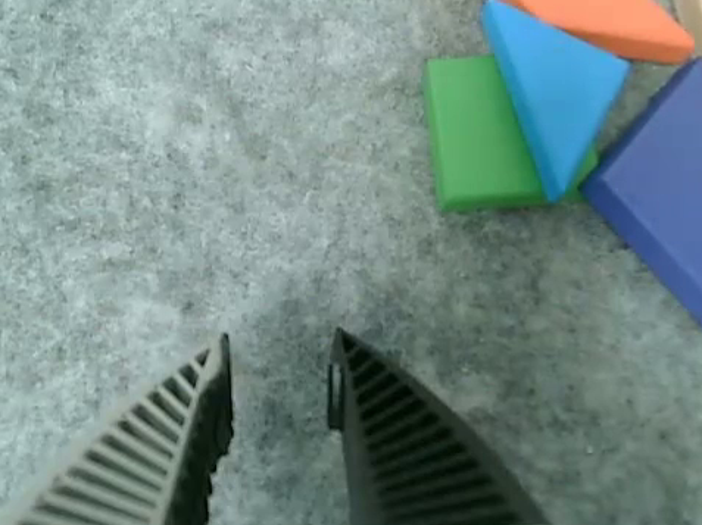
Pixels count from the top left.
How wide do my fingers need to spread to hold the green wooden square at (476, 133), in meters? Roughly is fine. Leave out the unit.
0.02

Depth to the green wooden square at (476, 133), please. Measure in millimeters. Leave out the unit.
143

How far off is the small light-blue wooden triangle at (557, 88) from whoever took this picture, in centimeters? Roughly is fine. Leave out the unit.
14

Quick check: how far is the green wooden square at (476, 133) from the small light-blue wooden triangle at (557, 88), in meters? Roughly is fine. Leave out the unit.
0.02

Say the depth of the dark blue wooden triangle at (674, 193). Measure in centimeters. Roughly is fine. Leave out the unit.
14

